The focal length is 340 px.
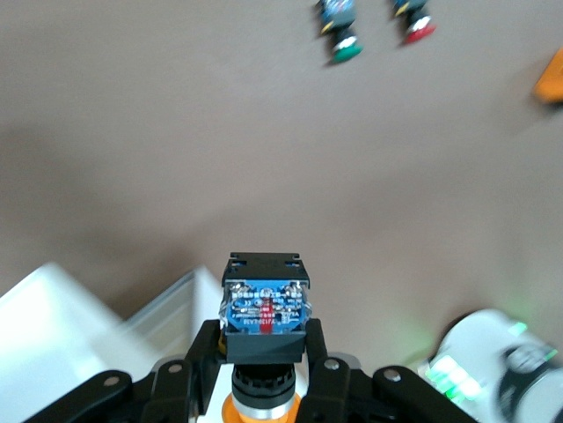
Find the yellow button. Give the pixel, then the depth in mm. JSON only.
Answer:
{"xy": [264, 307], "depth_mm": 142}

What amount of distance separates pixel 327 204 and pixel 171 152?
23.1cm

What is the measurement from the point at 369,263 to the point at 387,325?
4.86 inches

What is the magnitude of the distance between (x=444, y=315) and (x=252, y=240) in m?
0.380

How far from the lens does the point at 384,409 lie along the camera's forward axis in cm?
10.1

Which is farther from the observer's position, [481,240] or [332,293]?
[481,240]

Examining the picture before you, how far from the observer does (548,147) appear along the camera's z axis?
57.4 cm

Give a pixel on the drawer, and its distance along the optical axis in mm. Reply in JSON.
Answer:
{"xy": [78, 327], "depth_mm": 249}

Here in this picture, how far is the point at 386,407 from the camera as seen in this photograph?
0.332 ft

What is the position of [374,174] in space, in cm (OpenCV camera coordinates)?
(13.7, -5.9, 51.4)

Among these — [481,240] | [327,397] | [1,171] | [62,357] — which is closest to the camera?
[327,397]

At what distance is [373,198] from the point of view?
0.523 metres

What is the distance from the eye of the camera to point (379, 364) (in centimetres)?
59.7

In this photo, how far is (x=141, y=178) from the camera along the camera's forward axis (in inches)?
17.44

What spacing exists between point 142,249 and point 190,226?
0.071 m

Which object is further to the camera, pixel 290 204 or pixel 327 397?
pixel 290 204

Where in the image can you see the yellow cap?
(262, 419)

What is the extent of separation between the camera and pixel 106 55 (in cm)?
40.4

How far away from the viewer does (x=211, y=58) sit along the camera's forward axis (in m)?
0.430

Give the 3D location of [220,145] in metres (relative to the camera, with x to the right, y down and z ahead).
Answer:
(-0.085, -0.090, 0.456)
